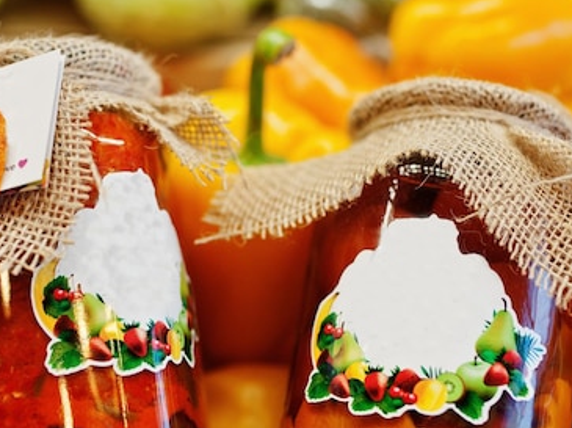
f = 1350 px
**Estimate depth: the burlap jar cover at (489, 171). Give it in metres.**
0.410 metres

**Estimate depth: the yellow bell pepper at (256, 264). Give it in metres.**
0.485 metres

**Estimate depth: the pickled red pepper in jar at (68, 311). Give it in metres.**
0.395 metres

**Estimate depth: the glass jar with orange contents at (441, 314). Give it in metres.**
0.392 metres

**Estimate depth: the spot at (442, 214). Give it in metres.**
0.408 metres

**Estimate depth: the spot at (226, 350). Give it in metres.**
0.510 metres

